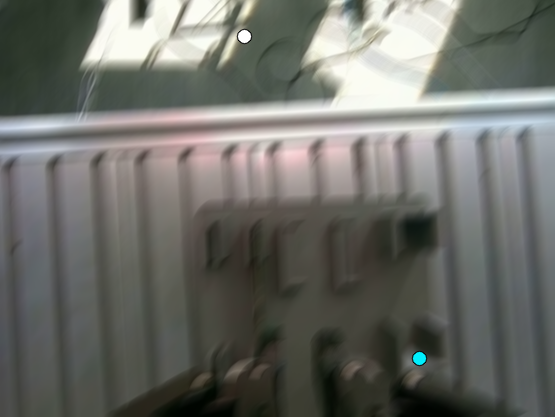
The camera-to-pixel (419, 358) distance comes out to two hundred eighty-one millimetres.
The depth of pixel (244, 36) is one thousand one hundred sixty-eight millimetres.
